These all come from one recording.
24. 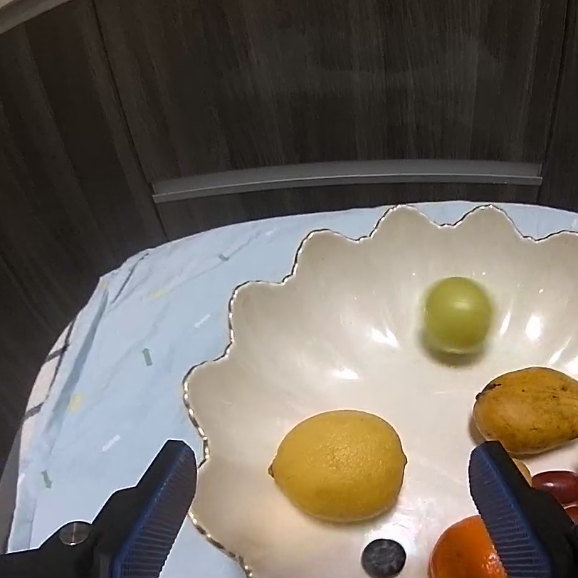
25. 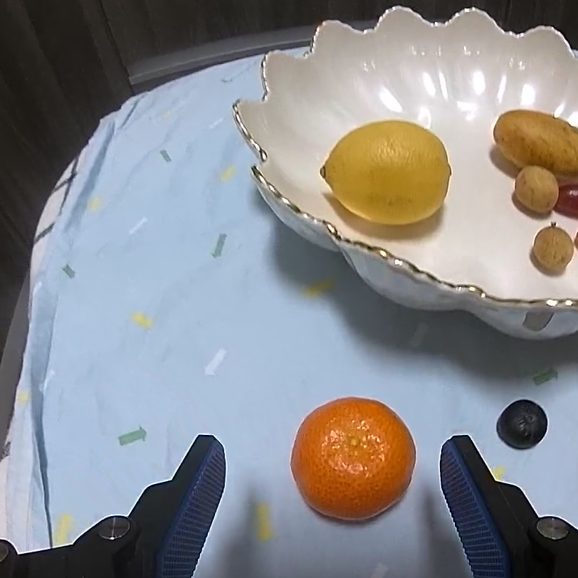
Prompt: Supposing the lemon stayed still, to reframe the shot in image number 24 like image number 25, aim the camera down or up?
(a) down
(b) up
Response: a

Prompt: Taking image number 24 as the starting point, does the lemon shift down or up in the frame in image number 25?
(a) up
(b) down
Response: a

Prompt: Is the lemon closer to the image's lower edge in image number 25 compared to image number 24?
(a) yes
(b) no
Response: b

